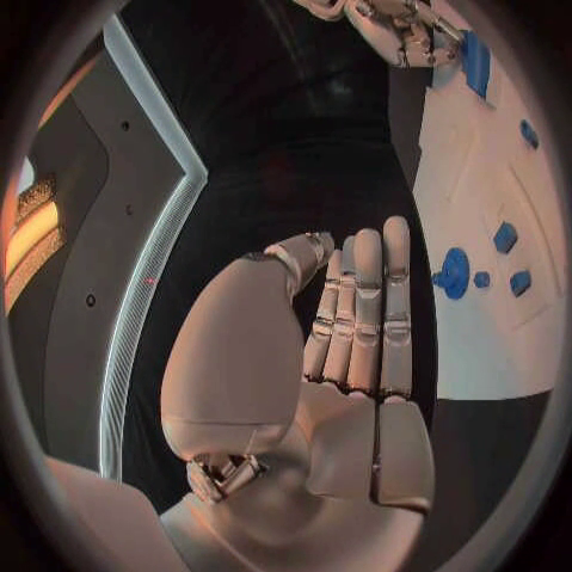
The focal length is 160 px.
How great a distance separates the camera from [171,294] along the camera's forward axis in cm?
107.0

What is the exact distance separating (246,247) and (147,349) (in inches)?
43.96

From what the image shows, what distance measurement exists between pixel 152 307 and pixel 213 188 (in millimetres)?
1032

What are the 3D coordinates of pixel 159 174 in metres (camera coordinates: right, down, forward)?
(-1.265, -0.886, 1.177)

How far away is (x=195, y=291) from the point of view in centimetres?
96.3

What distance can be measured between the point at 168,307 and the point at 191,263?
328mm

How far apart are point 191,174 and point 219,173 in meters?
0.345

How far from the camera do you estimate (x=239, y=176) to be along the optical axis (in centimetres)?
119.7

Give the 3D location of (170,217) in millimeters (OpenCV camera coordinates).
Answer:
(-1099, -517, 1255)

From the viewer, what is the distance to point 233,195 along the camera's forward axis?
1.135m

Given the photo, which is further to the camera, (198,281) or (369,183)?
(198,281)

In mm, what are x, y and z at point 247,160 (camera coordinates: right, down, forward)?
(-336, -876, 1231)

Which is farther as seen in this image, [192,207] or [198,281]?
[192,207]

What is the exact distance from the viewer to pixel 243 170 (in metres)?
1.206

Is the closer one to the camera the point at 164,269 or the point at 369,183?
the point at 369,183

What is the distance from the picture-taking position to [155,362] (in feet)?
3.100

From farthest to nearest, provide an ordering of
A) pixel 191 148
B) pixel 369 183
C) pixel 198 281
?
1. pixel 191 148
2. pixel 198 281
3. pixel 369 183

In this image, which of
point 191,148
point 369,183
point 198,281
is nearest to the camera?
point 369,183

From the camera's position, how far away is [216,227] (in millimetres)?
1080

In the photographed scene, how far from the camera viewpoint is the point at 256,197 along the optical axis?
3.320ft

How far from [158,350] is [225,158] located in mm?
1483

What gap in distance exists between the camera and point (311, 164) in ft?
2.996

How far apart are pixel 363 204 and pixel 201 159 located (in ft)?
5.607
